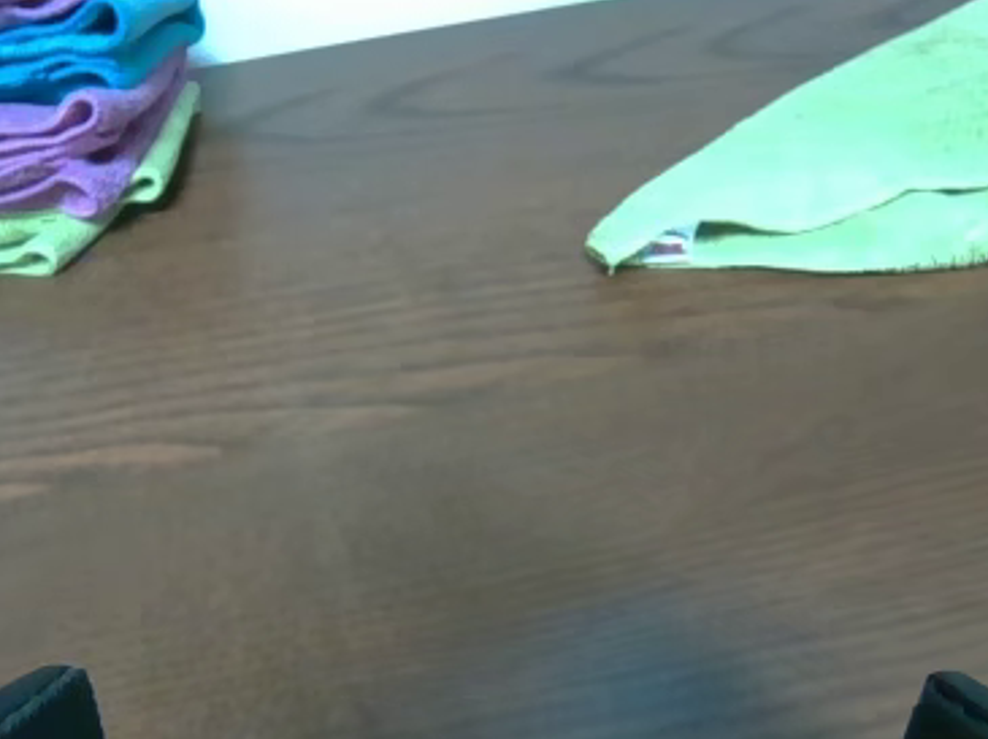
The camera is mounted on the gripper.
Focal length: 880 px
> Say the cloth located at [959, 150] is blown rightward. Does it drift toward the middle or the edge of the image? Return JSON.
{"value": "the edge"}
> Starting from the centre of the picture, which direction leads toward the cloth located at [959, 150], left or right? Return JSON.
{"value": "right"}
